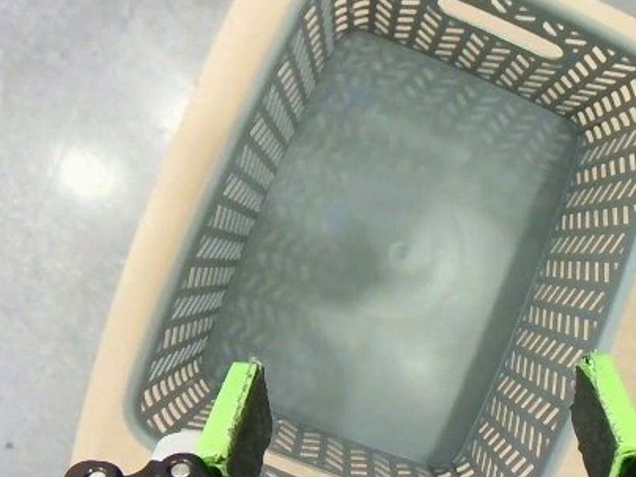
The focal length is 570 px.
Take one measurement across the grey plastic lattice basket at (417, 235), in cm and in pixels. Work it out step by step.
Physical size ≈ 22.4 cm
Edges: (218, 169), (611, 332)
Size in pixels = √((611 − 218)² + (332 − 169)²) = 425 px
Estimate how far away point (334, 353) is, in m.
0.388
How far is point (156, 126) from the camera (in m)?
1.239
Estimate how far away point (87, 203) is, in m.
1.205
